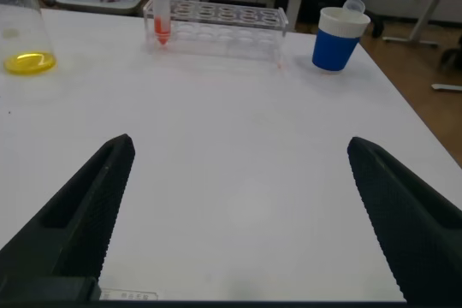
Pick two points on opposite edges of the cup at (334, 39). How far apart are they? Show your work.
Physical size: about 6.3 cm
Edge pixels: (317, 34), (355, 45)
Apparent size = sqrt((355 - 317)^2 + (45 - 34)^2) = 40 px
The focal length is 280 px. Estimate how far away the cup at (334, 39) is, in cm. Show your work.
Depth = focal length * physical size / apparent size = 280 * 6.3 / 40 = 44.1 cm
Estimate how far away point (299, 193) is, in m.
0.289
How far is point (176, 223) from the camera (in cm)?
25.2
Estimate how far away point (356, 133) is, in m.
0.373
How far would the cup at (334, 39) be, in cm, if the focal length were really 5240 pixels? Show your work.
Depth = focal length * physical size / apparent size = 5240 * 6.3 / 40 = 825.3 cm
